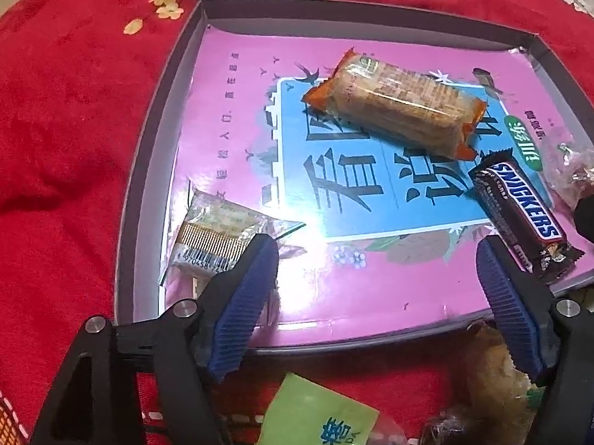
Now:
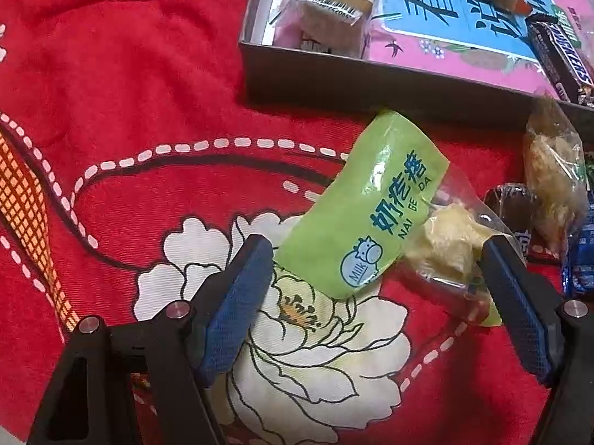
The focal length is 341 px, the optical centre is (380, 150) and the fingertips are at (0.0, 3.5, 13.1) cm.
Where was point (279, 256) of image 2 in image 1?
out of view
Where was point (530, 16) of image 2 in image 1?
[474, 167]
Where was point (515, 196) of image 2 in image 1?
[454, 435]
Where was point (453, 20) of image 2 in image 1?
[376, 199]
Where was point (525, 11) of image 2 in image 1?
[468, 155]
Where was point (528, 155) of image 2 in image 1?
[474, 373]
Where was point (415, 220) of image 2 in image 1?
out of view
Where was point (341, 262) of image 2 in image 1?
out of view
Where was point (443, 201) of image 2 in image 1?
out of view
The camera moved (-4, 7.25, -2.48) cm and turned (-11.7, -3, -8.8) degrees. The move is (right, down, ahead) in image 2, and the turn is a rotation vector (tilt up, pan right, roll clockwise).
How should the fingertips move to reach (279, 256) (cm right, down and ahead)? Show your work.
In image 1: out of view, so can't triangulate
Estimated depth ≈ 11.3 cm
Right of the camera ≈ -3.6 cm
Down from the camera ≈ 3.8 cm
From the fingertips = (right, down, depth) − fingertips = (-3.6, 3.8, 11.3) − (0.0, 3.5, 13.1) = (-3.6, 0.3, -1.8) cm
Would closing now pinch that exact spot? maybe
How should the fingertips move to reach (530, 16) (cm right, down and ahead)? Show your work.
In image 1: (474, 167)
Lens distortion: too large to triangulate
Estimated depth ≈ 20.5 cm
Right of the camera ≈ 10.3 cm
Down from the camera ≈ -9.2 cm
From the fingertips = (right, down, depth) − fingertips = (10.3, -9.2, 20.5) − (0.0, 3.5, 13.1) = (10.3, -12.7, 7.4) cm
Would closing now pinch that exact spot? no
